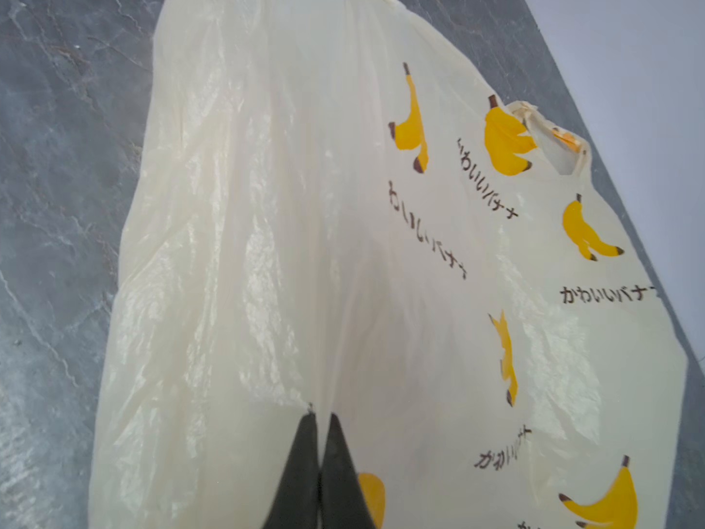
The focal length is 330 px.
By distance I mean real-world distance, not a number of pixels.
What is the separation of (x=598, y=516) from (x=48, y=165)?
40.5cm

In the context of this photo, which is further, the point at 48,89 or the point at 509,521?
the point at 509,521

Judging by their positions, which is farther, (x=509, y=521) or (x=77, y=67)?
(x=509, y=521)

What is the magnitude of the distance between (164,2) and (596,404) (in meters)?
0.41

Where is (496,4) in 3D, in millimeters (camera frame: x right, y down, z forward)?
(180, -310, 423)

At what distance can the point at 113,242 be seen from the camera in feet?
0.56

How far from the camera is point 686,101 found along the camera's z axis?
42.8 centimetres

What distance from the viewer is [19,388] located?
14.3 cm

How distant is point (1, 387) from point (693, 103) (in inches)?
26.59

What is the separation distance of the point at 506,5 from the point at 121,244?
0.52 m

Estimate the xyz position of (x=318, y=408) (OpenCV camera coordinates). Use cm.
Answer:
(-1.6, 6.1, 15.1)

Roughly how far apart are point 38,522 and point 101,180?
16.1cm

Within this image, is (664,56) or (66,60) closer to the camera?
(66,60)

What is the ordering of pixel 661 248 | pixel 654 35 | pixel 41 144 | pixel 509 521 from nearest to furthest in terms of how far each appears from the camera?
1. pixel 41 144
2. pixel 509 521
3. pixel 654 35
4. pixel 661 248

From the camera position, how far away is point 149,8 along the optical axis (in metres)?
0.20

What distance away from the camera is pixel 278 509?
0.06 m

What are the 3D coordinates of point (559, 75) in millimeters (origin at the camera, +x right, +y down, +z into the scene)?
(276, -240, 464)

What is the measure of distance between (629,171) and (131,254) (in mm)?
603

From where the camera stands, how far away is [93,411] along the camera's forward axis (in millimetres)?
156

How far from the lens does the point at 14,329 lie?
144mm

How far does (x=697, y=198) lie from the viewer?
0.46 meters

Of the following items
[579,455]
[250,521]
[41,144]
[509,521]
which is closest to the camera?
[250,521]

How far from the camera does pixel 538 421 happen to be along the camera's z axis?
0.26m
